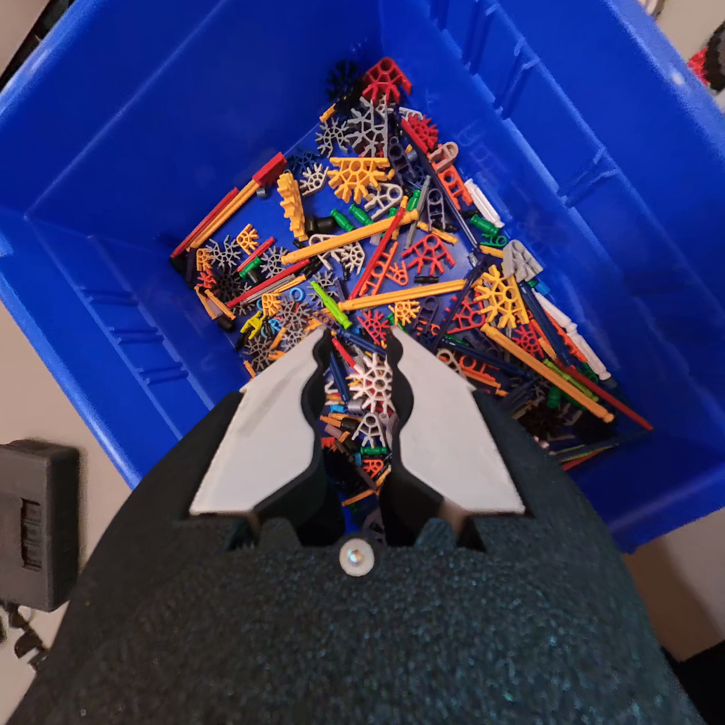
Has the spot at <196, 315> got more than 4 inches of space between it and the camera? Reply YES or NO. YES.
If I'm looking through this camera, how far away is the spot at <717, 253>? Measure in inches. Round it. 4 inches.
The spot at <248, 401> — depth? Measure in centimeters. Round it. 9 centimeters.
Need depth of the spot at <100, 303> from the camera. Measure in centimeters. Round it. 14 centimeters.
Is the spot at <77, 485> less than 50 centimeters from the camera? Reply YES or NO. YES.
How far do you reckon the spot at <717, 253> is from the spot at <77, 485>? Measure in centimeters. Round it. 39 centimeters.
